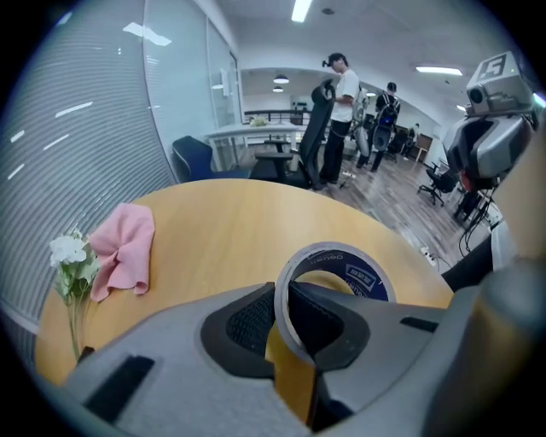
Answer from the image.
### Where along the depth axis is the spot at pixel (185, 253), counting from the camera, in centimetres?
Somewhere near 15.9 centimetres.

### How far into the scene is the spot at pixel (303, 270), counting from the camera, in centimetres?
That's 11.8 centimetres.

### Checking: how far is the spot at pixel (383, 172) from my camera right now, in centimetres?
About 225.4 centimetres.

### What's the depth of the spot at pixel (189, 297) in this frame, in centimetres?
The spot at pixel (189, 297) sits about 11.6 centimetres away.

